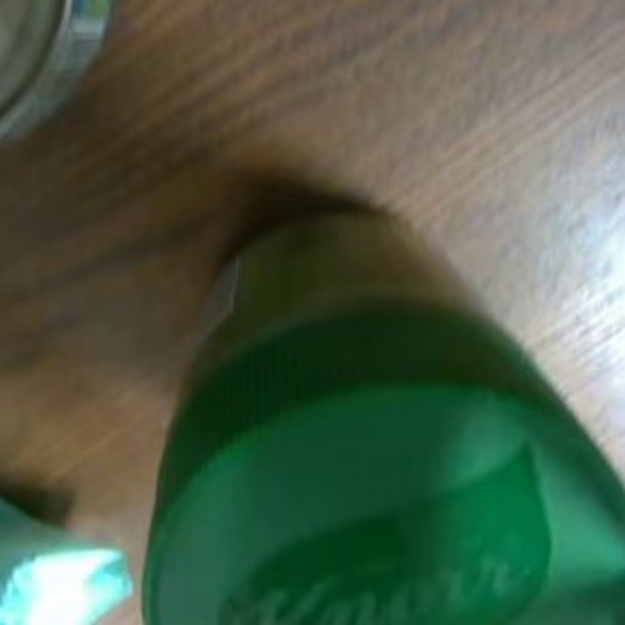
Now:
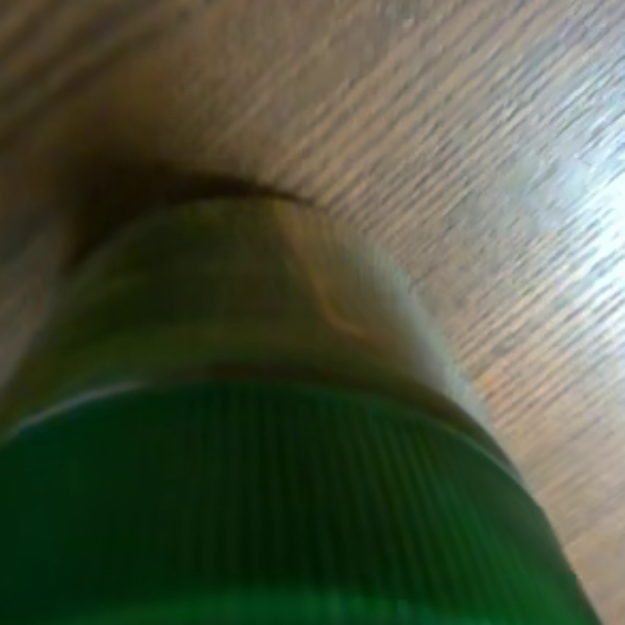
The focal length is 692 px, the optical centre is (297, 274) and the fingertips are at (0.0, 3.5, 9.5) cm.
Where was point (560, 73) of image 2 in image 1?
[596, 153]
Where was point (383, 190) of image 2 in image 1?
[461, 221]
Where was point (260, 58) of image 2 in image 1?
[386, 120]
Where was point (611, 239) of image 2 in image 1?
[620, 277]
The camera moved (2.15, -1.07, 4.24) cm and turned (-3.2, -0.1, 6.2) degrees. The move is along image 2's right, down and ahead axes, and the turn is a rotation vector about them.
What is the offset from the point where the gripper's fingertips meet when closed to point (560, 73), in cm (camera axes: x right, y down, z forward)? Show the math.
Match in image 1: (596, 153)
Lens distortion: small, but the shift is too small to rely on once the turn is undone
Depth ≈ 11.1 cm
Right of the camera = (x - centre x) · depth / focal length = (560 - 297) · 11.1 / 692 = 4.2 cm
Down from the camera = (y - centre y) · depth / focal length = (73 - 274) · 11.1 / 692 = -3.2 cm
Offset = (right, down, depth) - fingertips = (4.2, -3.2, 11.1) - (0.0, 3.5, 9.5) = (4.2, -6.7, 1.6) cm
Between the fingers? no
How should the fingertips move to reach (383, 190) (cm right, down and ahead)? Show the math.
Match in image 1: (461, 221)
Lens distortion: small
Corrected for the turn = (461, 221) rotated by (3.2, 0.1, -6.2) degrees = (455, 164)
Shift in x = 455 - 383 = 72 px
Pixels from centre = 455 - 297 = 158 px
Depth = (focal length · move right - pixels from centre · move ahead) / shift = (692 · 2.15 - 158 · 4.24) / 72 = (1487.8 - 669.92) / 72 = 817.88 / 72 = 11.4 cm
Right of the camera = (x - centre x) · depth / focal length = (383 - 297) · 11.4 / 692 = 1.4 cm
Down from the camera = (y - centre y) · depth / focal length = (190 - 274) · 11.4 / 692 = -1.4 cm
Offset = (right, down, depth) - fingertips = (1.4, -1.4, 11.4) - (0.0, 3.5, 9.5) = (1.4, -4.9, 1.9) cm
Between the fingers? no
